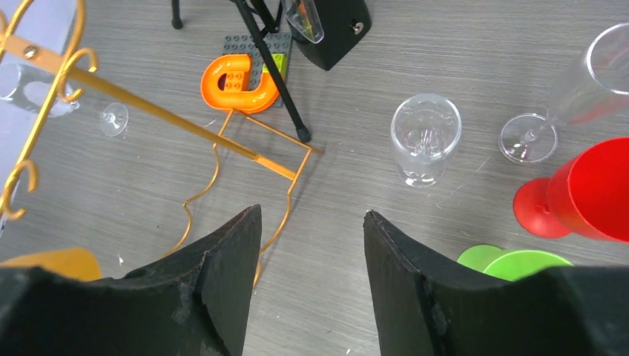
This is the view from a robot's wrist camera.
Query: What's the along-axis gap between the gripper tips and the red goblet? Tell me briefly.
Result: 93mm more.
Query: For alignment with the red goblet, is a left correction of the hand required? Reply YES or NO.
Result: NO
